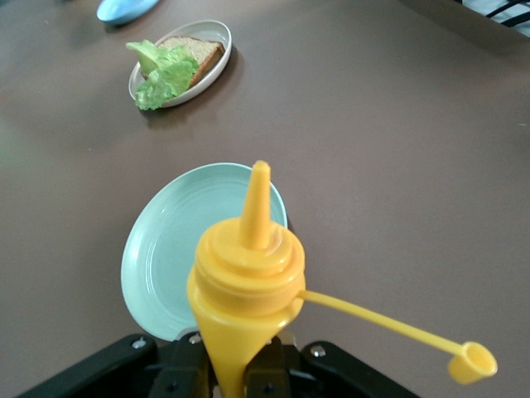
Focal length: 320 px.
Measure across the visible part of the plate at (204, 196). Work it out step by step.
True size ≈ 18.9 cm
Opposite edges: (143, 328), (208, 165)
Size in the image = √((208 − 143)² + (328 − 165)²) = 175 px
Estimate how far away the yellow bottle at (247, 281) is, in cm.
11.1
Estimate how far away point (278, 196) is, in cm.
32.6
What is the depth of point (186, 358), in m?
0.105
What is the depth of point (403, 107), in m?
0.359
